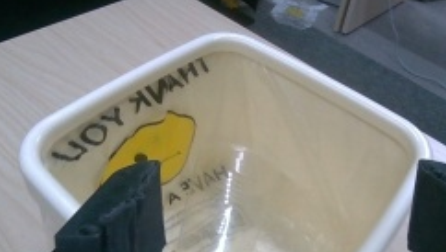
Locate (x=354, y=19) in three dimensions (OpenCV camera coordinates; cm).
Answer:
(56.5, -45.5, 171.0)

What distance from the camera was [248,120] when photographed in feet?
0.965

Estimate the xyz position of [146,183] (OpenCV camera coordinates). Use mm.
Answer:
(-16, 12, 85)

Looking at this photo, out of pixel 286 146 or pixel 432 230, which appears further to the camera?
pixel 286 146

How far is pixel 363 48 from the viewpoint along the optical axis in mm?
1663

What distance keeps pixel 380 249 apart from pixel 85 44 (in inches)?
17.00

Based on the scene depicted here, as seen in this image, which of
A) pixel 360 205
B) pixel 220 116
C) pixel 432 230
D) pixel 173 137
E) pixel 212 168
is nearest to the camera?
pixel 432 230

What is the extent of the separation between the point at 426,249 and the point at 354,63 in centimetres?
160.5

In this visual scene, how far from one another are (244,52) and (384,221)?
14.2cm

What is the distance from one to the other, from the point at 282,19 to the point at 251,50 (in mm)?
1596

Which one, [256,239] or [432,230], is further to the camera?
[256,239]

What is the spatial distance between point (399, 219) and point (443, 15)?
208.1cm

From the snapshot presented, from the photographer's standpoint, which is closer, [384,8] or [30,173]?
[30,173]

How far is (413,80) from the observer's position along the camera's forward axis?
5.044 feet

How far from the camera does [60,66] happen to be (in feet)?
1.515

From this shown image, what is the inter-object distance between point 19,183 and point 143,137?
161 mm

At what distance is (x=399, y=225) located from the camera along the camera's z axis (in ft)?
0.544

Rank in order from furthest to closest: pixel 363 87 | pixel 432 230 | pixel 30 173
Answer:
pixel 363 87, pixel 30 173, pixel 432 230

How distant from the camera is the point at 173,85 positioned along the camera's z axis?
254 mm

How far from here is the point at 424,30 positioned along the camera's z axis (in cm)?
180.3

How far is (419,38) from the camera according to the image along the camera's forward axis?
5.743 feet

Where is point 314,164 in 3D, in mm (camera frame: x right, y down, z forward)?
(63, 27, 270)

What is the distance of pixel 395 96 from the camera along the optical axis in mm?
1461
